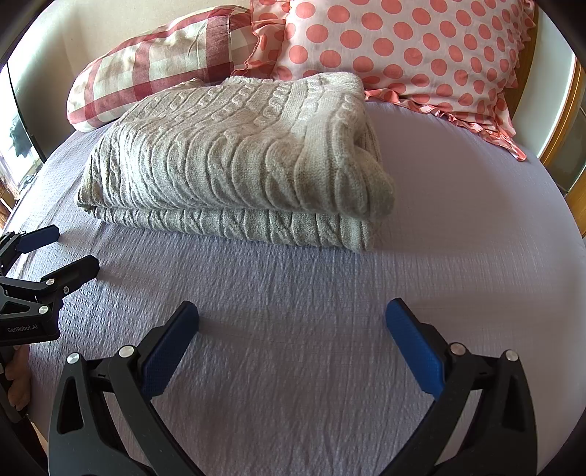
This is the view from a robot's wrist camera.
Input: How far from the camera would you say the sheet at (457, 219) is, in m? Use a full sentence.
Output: The sheet at (457, 219) appears at a camera distance of 0.139m.
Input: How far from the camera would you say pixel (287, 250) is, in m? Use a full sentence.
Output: Pixel (287, 250) appears at a camera distance of 0.128m.
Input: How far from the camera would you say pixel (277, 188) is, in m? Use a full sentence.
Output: Pixel (277, 188) appears at a camera distance of 0.091m.
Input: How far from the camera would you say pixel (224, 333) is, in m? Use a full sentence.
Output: Pixel (224, 333) appears at a camera distance of 0.102m.
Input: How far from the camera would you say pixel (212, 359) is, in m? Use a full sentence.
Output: Pixel (212, 359) appears at a camera distance of 0.094m.
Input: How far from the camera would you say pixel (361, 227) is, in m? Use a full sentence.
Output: Pixel (361, 227) appears at a camera distance of 0.105m.
